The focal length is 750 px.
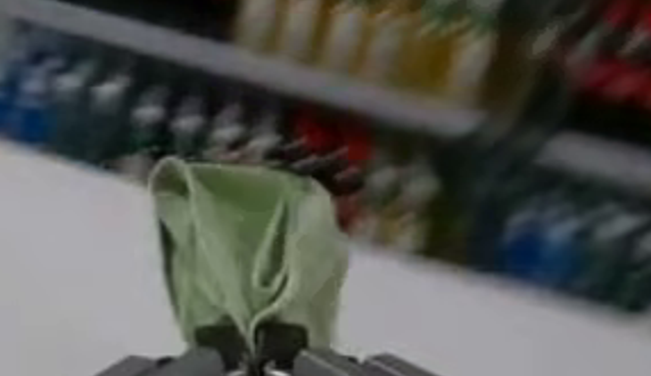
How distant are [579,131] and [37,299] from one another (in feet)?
3.682

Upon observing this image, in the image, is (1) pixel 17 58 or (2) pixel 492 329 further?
(1) pixel 17 58

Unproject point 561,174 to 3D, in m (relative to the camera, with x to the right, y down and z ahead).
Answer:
(0.467, -0.030, 1.617)

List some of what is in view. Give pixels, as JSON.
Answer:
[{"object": "shirt", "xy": [249, 254]}]

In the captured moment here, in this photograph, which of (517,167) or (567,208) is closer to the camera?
(517,167)

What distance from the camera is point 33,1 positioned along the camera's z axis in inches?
47.34

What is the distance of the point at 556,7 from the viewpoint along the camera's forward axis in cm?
118.0

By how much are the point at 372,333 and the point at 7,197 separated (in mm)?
274

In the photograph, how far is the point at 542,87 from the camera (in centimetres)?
122.3

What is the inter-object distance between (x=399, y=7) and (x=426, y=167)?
1.080 feet

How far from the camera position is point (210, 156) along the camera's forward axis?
4.389ft

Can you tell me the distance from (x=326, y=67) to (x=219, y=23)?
199 mm

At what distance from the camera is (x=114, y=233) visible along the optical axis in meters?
0.523

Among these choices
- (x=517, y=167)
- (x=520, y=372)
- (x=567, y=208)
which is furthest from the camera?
(x=567, y=208)

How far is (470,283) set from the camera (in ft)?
2.043

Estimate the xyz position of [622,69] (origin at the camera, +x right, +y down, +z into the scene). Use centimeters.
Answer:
(48.4, -19.9, 133.0)

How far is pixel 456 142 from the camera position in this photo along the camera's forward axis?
4.647 feet

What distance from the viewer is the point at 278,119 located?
144.5 cm
